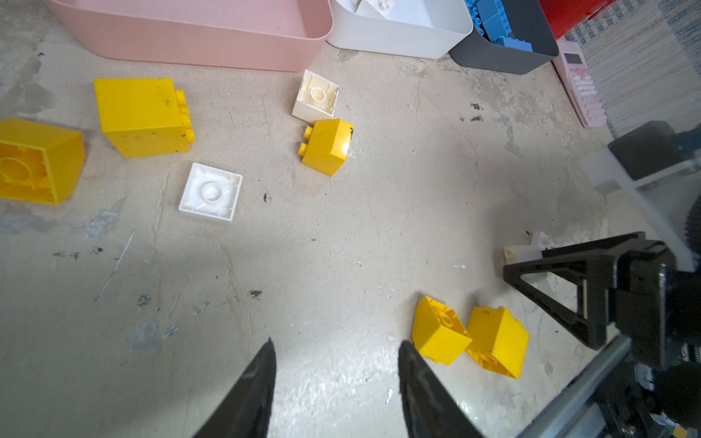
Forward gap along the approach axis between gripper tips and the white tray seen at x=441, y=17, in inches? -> about 12.6 in
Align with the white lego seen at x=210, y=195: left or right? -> left
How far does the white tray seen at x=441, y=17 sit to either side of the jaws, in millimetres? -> right by 139 mm
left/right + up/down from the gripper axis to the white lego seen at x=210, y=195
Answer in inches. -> left by 3.3 in and up by 0.9 in
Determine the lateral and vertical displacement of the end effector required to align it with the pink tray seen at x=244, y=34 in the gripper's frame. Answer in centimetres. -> left by 6.2 cm and up by 11.4 cm
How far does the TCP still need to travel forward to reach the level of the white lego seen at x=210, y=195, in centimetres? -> about 9.3 cm
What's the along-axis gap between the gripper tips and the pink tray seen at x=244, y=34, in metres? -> about 0.145 m
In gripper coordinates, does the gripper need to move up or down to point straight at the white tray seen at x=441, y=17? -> up
